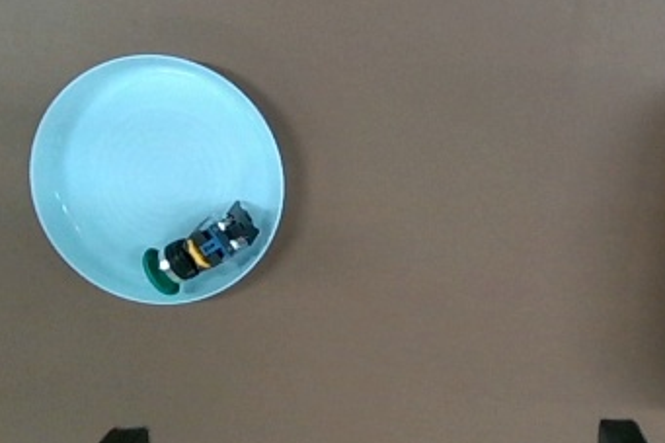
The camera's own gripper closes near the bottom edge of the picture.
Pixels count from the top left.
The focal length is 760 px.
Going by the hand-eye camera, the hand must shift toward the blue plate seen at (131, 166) up.
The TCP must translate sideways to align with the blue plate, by 20.9 centimetres to the left.
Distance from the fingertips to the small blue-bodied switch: 39.3 centimetres.
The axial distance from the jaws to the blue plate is 39.5 centimetres.
